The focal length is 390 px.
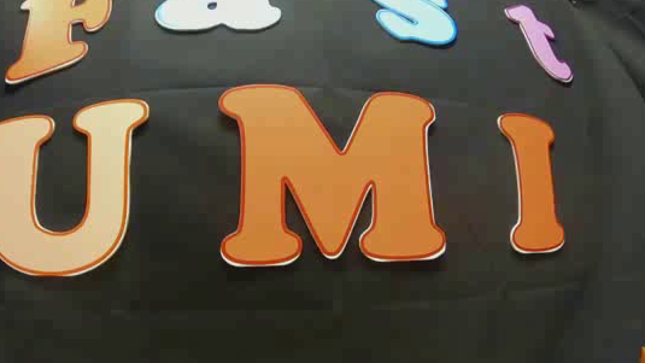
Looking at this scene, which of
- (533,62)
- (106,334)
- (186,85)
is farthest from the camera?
(533,62)

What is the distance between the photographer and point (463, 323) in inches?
23.29

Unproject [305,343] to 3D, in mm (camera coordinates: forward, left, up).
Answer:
(514, 17, -263)

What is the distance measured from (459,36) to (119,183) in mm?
750

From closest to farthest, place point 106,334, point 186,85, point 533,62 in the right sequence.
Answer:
1. point 106,334
2. point 186,85
3. point 533,62

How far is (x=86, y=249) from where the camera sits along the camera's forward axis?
18.49 inches

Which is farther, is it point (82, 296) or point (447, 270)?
point (447, 270)

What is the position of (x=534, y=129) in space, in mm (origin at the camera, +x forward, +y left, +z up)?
(724, -451, 143)

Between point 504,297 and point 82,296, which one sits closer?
point 82,296

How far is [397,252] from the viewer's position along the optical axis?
0.589m

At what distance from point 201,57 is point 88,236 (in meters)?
0.381

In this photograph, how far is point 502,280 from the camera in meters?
0.635

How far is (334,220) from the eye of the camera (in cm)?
57.4

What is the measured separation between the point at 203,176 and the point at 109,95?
22.9 cm

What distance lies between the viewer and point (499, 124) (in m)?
0.707

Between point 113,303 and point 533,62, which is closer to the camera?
point 113,303

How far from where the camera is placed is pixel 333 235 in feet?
1.861

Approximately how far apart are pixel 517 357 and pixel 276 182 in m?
0.578

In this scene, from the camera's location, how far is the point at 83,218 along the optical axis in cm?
48.2

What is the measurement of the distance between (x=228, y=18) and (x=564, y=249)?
80.8 centimetres

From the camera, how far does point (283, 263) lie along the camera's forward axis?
53.7 centimetres

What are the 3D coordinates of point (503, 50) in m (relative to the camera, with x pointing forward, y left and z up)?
(0.779, -0.429, 0.357)

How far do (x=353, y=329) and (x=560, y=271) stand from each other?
45.8 centimetres
